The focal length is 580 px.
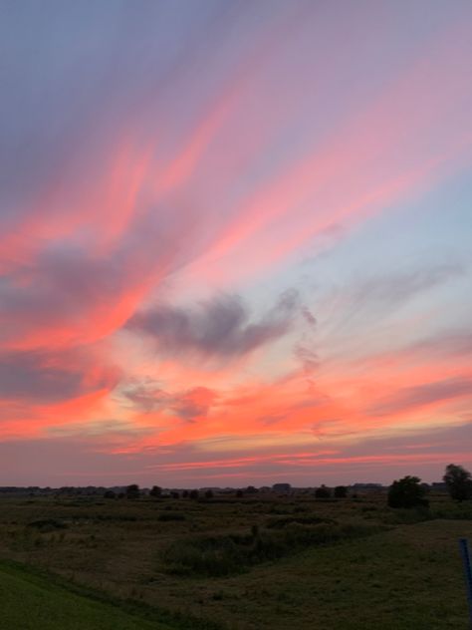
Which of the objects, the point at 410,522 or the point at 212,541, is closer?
the point at 212,541

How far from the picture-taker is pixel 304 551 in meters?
46.4

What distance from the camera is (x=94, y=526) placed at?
69.9 meters

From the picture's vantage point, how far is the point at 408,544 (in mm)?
40844

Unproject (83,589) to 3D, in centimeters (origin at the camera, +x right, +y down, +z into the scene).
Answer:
(-647, 1162, 2445)

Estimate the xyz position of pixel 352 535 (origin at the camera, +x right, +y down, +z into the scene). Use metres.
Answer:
(10.21, 19.41, 50.81)

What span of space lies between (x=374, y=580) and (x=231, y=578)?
10.3 meters

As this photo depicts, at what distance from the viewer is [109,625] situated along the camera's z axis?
16750mm

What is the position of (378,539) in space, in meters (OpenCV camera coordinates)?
(10.95, 17.21, 44.25)

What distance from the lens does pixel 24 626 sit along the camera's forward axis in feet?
46.4

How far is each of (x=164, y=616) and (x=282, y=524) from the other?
37841 millimetres

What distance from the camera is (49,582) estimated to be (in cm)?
2367

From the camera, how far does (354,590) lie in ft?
98.5

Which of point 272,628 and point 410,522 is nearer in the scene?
point 272,628

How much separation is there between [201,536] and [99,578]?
65.6 feet

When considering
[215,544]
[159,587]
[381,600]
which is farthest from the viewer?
[215,544]

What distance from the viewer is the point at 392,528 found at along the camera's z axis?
5278cm

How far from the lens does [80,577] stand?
101 feet

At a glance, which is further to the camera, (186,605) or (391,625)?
(186,605)

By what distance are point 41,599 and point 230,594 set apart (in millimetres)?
15440

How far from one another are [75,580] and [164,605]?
503 cm

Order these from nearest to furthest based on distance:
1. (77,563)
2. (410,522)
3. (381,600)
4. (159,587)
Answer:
(381,600) < (159,587) < (77,563) < (410,522)

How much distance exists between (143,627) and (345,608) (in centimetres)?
1212
